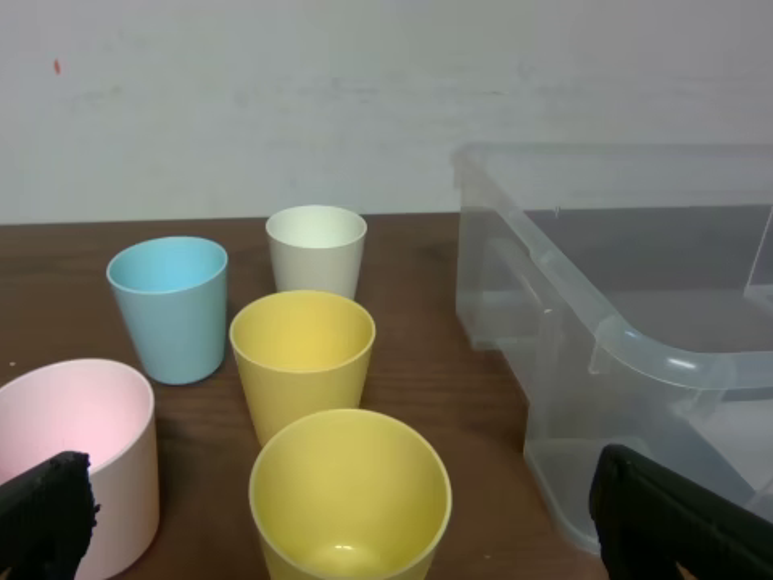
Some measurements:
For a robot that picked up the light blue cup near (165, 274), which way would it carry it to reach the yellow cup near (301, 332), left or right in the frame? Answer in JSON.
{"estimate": "right"}
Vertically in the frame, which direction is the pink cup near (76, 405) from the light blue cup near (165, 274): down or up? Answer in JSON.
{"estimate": "down"}
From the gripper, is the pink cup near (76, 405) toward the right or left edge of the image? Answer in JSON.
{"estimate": "left"}
